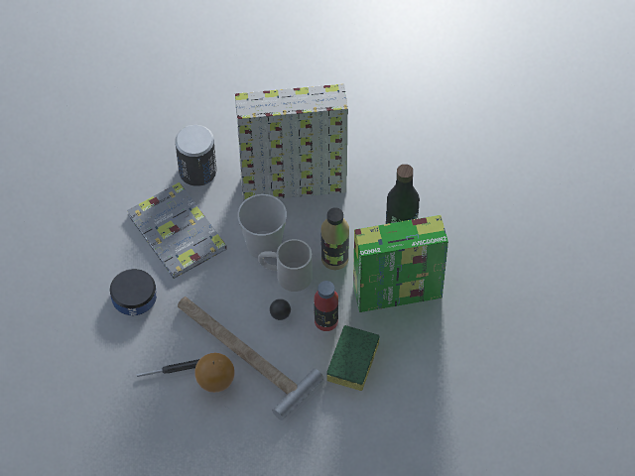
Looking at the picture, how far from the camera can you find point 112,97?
11.893ft

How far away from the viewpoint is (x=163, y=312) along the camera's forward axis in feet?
11.04

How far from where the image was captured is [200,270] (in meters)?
3.41

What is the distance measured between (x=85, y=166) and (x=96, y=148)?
0.151 feet

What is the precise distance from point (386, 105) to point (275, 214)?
37.3cm

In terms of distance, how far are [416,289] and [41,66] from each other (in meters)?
0.93

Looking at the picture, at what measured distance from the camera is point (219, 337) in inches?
130.48

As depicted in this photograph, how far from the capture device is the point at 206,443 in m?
3.22

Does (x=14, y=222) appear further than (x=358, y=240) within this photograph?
Yes

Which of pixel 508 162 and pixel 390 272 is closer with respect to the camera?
pixel 390 272

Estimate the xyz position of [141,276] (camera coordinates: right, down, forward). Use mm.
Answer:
(-327, 71, 3366)

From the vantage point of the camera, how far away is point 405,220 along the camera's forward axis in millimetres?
3337

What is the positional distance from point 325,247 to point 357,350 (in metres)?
0.21

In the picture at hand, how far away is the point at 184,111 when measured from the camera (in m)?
3.61

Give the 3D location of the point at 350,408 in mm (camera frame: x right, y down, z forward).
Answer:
(60, 306, 3259)

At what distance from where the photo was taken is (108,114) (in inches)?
141.86

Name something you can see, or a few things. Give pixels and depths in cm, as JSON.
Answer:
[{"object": "box", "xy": [293, 141], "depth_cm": 333.6}, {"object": "cup", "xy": [262, 223], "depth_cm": 343.5}]
